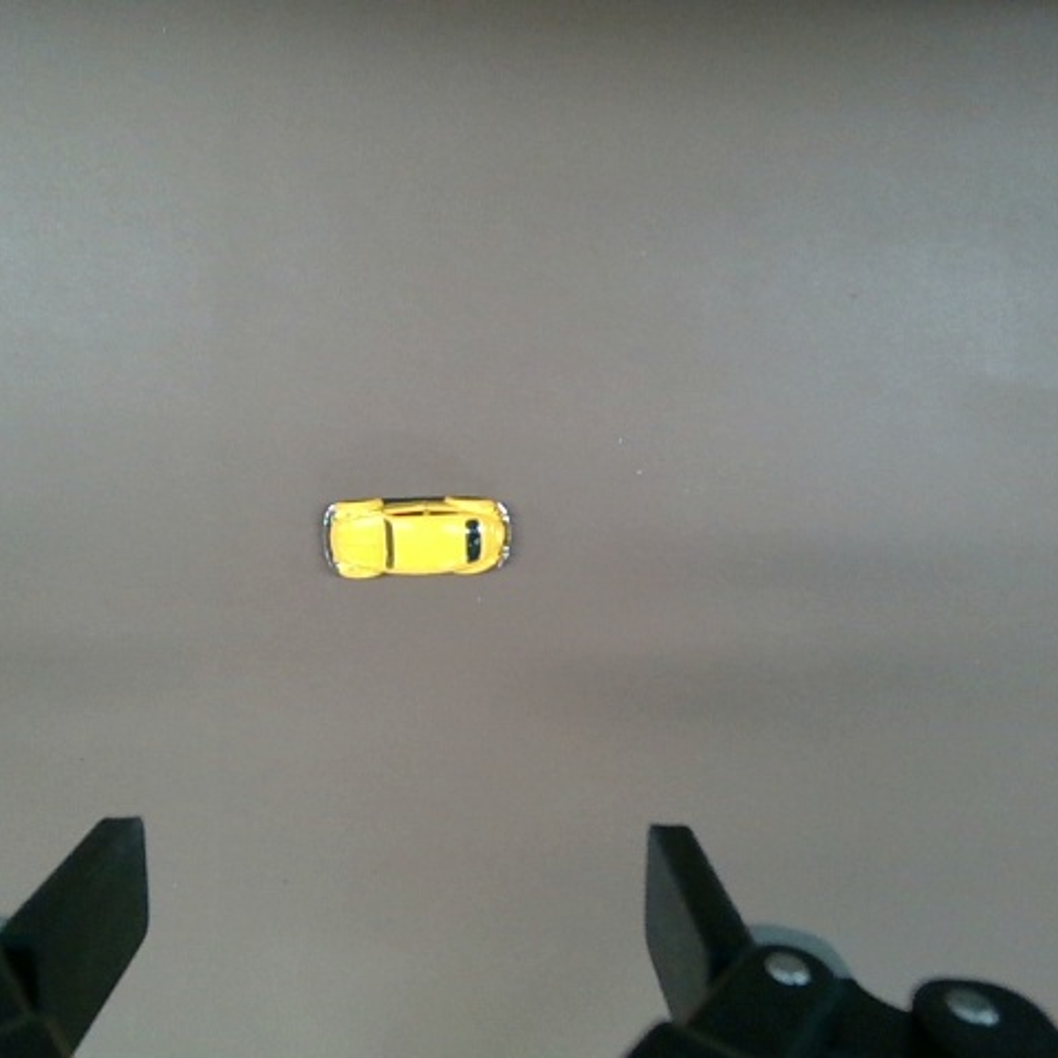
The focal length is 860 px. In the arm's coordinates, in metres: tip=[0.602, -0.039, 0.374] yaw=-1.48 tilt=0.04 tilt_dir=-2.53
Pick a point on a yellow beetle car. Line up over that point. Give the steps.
Yellow beetle car: at (426, 534)
Spot straight below the gripper: (423, 548)
Error right in the image ≈ 0.002 m
Error up in the image ≈ 0.009 m
Image right, in the arm's axes = (cos(yaw), sin(yaw)) = (cos(-1.48), sin(-1.48)) = (0.091, -0.996)
Image up, in the arm's axes = (-sin(yaw), cos(yaw)) = (0.996, 0.091)
Move = error right × image right + error up × image up = 0.002 × (0.091, -0.996) + 0.009 × (0.996, 0.091) = (0.009, -0.001) m
New position = tip + move = (0.602, -0.039) + (0.009, -0.001) = (0.611, -0.040) m
Distance to move = √(0.009² + (-0.001)²) = 0.009 m
Lined up already (within 0.02 m)? 0.009 < 0.02, so yes
